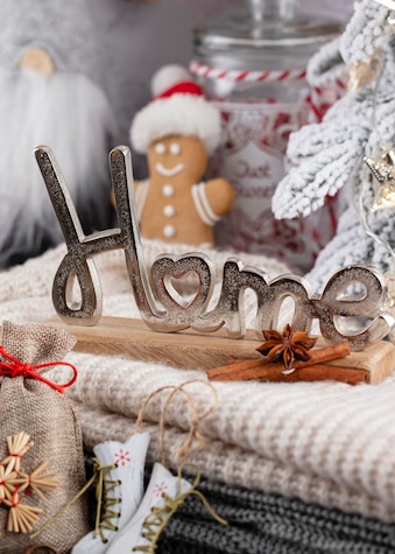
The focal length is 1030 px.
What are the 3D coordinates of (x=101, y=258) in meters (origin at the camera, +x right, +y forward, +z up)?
(-0.10, 1.05, 0.02)

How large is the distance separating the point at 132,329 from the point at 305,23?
50 cm

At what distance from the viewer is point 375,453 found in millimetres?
626

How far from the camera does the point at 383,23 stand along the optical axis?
2.87 feet

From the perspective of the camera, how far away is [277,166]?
1142 mm

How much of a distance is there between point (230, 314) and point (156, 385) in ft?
0.28

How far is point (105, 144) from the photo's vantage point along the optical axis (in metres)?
1.23

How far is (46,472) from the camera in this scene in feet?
2.26

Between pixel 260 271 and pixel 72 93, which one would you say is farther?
pixel 72 93

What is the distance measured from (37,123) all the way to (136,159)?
18 centimetres

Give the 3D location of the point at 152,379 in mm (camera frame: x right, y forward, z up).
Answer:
(-32, 732, -73)

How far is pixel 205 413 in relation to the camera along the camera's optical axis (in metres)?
0.69

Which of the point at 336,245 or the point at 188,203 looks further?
the point at 188,203

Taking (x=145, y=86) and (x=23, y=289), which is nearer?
(x=23, y=289)

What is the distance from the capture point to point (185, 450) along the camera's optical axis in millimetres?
697

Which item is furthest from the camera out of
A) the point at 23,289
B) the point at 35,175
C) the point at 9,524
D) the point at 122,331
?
the point at 35,175

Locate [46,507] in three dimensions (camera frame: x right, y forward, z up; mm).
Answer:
(-101, 686, -153)

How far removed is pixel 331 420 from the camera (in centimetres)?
66

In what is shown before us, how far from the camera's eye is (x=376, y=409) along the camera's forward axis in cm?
67

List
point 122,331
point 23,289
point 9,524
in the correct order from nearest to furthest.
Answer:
point 9,524, point 122,331, point 23,289

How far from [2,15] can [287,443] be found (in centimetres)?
73

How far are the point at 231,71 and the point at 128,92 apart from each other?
0.26 meters

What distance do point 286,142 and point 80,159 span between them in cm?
24
